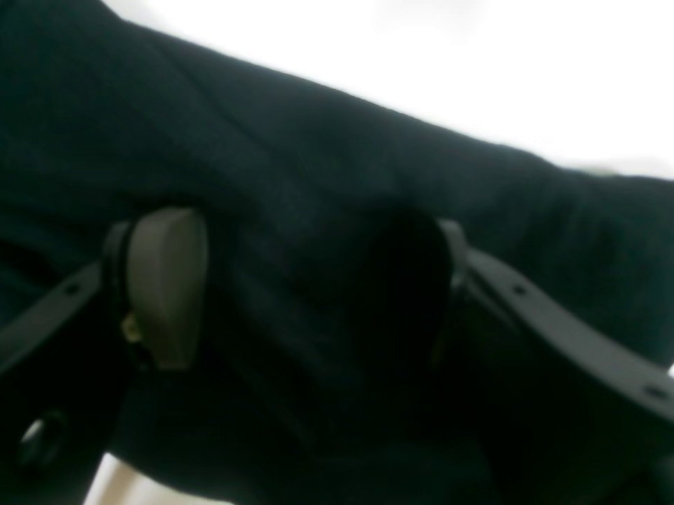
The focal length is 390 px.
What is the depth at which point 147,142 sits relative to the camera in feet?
0.344

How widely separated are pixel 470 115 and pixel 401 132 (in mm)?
44

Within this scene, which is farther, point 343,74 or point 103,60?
point 343,74

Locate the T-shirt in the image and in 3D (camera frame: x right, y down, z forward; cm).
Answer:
[297,210], at (-1.2, -1.2, 11.0)

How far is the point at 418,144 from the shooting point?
11.8cm

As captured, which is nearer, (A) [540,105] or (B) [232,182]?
(B) [232,182]

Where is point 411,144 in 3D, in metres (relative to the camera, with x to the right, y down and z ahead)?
(0.022, -0.032, 0.118)

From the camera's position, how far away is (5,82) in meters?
0.103

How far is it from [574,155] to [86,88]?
0.166m

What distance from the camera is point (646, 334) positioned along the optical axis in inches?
4.94

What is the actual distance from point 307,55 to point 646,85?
0.122m

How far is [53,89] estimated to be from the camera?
4.05 inches

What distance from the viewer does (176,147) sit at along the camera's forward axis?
0.105m

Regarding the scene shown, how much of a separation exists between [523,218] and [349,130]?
2.33 inches

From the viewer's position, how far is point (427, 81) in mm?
145

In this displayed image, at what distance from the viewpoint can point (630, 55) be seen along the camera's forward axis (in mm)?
146

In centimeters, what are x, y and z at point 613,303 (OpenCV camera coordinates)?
(8.3, 1.5, 12.4)
